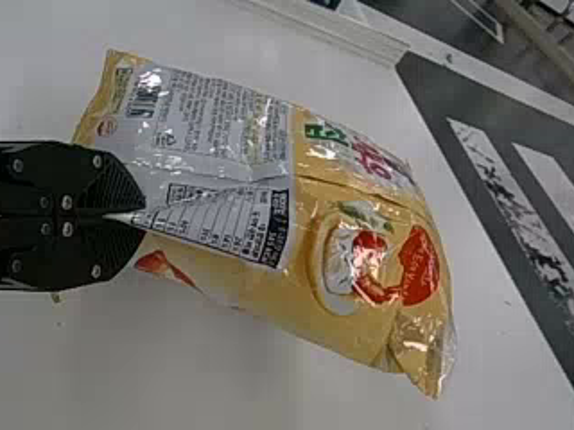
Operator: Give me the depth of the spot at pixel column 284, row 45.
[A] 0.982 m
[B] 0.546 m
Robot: [B]
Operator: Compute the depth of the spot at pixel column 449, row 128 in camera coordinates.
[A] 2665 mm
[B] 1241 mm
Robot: [A]
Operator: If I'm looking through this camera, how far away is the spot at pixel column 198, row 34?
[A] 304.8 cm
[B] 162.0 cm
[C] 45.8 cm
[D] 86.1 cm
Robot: [C]
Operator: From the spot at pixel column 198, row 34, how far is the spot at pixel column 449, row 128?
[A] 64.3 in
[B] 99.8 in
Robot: [B]
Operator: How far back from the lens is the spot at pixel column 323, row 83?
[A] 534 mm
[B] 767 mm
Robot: [A]
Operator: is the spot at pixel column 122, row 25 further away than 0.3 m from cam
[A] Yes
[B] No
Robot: [A]
